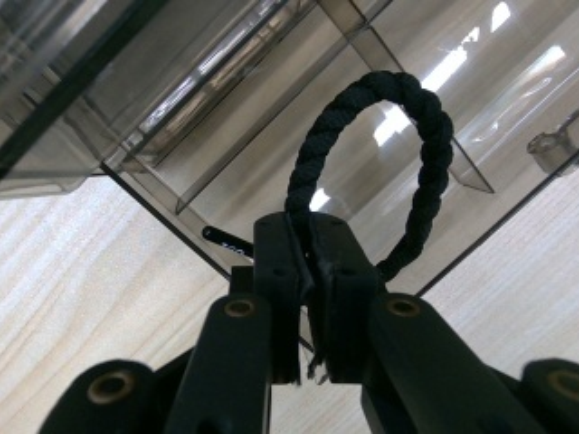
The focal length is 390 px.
Query: How far are pixel <462, 24> and the metal latch at pixel <574, 120> from each other (inches)?
Result: Approx. 2.2 inches.
Query: Estimate the distance between the camera and the metal latch at pixel <574, 120>. Give it in inches.
Result: Approx. 5.3 inches.
Query: How far does pixel <283, 360> lie from the point of view of this shot (inches)?
Result: Approx. 3.1 inches.
Query: How much distance separates the camera from pixel <512, 113> (inches)?
Result: Approx. 6.4 inches.
